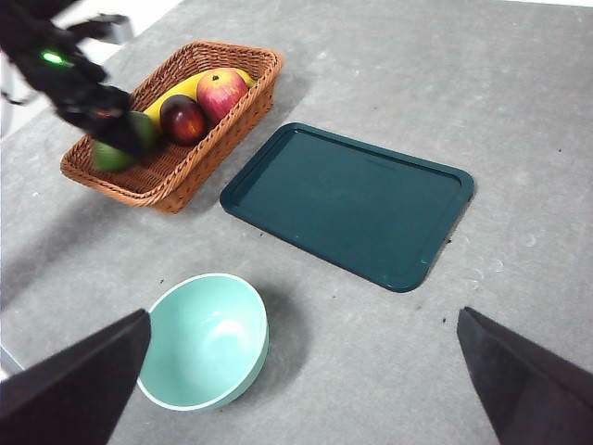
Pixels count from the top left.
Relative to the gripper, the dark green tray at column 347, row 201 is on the right.
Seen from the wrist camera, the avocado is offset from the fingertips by 22.0 cm to the left.
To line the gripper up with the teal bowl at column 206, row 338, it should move 9.5 cm to the left and 18.1 cm down.
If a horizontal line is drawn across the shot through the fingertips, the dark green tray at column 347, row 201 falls above it.
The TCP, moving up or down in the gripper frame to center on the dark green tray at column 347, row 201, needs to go 7.9 cm down.
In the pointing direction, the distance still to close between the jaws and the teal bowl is 23.3 cm.
